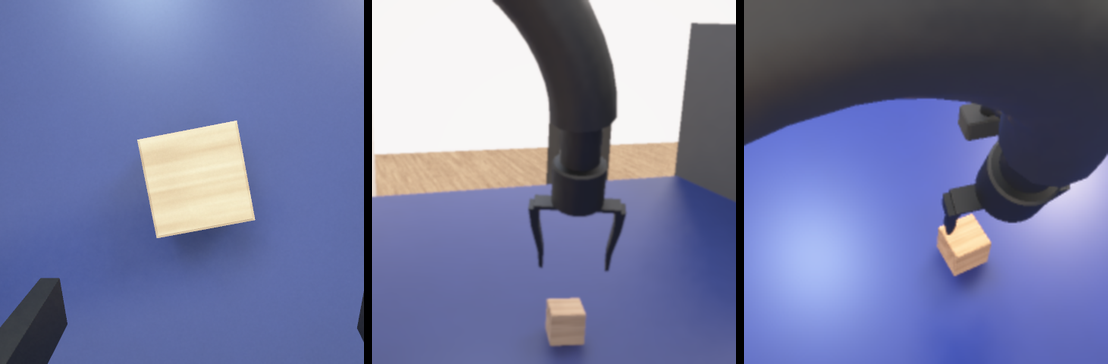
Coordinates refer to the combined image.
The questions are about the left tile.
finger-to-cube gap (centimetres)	8
